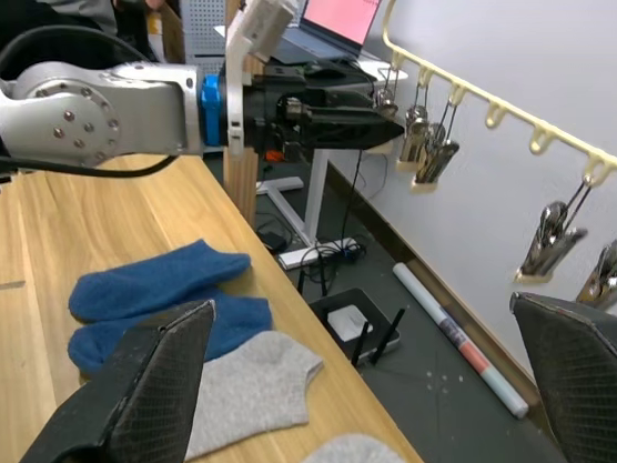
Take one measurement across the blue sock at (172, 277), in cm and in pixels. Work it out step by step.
Physical size: about 18.5 cm
Endpoints: (70, 308), (245, 255)
Size in the image = sqrt((245 - 70)^2 + (308 - 255)^2) = 183 px
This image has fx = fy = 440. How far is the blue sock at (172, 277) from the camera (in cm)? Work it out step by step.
Depth = focal length * physical size / size in the image = 440 * 18.5 / 183 = 44.5 cm
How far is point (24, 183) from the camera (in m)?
0.58
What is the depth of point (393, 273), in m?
1.54
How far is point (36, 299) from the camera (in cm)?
43.4
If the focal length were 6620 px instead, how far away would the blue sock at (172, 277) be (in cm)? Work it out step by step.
Depth = focal length * physical size / size in the image = 6620 * 18.5 / 183 = 669.2 cm
